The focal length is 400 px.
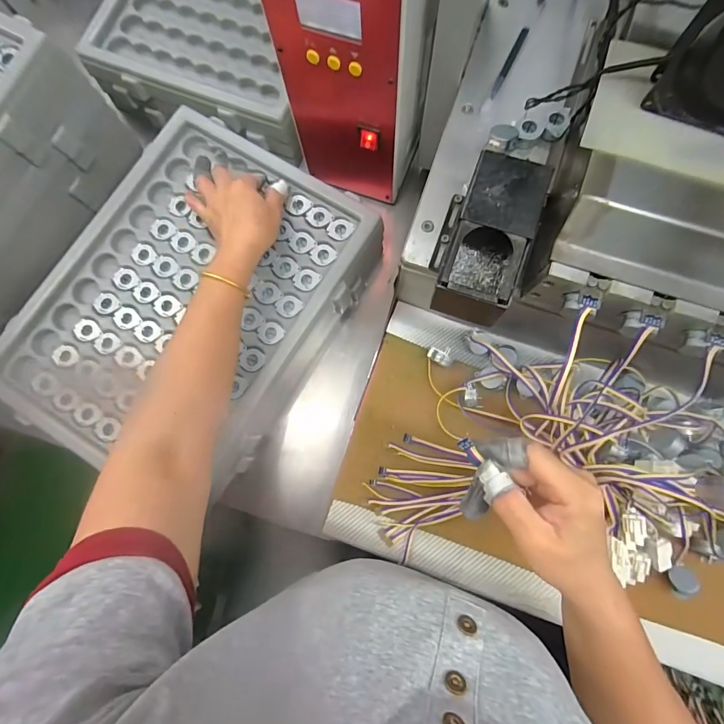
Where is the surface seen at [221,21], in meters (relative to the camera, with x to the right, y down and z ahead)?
(-0.186, -0.450, 0.528)

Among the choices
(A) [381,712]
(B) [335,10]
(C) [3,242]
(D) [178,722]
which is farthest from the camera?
(C) [3,242]

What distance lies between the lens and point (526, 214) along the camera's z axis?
28.6 cm

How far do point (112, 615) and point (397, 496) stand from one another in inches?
11.02

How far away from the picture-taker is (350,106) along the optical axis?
392 millimetres

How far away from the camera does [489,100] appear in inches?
14.59

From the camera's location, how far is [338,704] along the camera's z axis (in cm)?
19.3

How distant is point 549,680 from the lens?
0.232m

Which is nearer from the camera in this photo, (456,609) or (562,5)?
(456,609)

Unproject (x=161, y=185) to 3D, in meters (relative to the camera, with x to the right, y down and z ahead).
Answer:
(-0.244, -0.214, 0.485)

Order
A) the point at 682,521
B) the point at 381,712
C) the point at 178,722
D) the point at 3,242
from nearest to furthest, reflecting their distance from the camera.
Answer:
1. the point at 178,722
2. the point at 381,712
3. the point at 682,521
4. the point at 3,242

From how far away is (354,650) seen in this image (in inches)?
8.62

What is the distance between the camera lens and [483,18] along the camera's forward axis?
39.7cm

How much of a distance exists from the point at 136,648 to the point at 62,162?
512mm

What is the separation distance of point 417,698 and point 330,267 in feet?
1.224

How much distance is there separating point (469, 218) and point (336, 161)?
0.269m

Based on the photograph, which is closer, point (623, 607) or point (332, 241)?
point (623, 607)

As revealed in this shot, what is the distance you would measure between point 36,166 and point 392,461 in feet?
1.654

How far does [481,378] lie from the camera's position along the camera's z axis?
432mm

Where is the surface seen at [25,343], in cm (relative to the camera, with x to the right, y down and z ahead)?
(-37.9, -2.1, 45.1)

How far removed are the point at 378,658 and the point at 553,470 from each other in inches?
5.76

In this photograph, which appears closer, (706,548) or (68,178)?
(706,548)

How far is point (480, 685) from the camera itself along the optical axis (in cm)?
22.7
